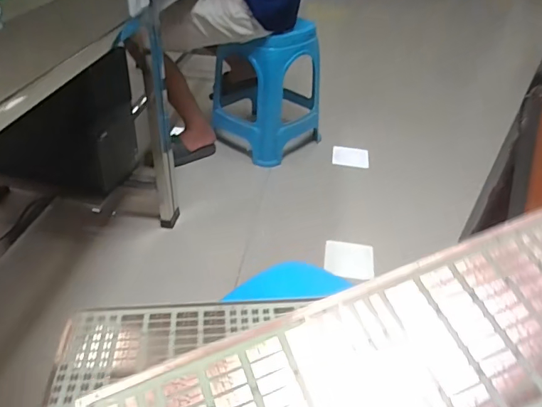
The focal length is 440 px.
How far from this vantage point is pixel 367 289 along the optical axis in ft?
1.086

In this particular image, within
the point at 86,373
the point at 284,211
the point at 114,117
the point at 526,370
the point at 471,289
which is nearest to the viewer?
the point at 526,370

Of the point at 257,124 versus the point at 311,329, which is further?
the point at 257,124

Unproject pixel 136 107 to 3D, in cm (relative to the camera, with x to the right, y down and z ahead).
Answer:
(-37.1, -26.5, 123.2)

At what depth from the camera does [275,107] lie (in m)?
1.485

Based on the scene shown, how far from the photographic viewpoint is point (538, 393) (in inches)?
11.06

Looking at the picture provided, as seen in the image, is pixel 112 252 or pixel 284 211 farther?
pixel 284 211

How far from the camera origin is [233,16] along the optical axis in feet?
4.282

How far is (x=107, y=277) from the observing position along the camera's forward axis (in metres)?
1.119

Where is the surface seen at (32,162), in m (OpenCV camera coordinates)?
(-0.595, -0.102, 1.110)

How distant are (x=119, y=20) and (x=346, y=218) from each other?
2.722 feet

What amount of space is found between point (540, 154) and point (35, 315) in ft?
3.362

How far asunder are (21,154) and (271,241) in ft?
2.228

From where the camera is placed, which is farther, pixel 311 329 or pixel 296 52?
pixel 296 52

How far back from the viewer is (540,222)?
1.174ft

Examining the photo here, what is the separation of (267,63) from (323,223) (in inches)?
21.06

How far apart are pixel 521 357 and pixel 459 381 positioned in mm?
46

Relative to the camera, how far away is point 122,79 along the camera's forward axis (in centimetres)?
115.1

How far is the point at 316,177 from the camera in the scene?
1509 millimetres

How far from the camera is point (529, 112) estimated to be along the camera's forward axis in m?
0.576

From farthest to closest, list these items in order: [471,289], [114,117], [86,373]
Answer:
[114,117] → [86,373] → [471,289]

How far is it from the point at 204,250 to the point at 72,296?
34.9 centimetres

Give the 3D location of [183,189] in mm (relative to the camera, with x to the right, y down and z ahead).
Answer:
(-281, -45, 1436)
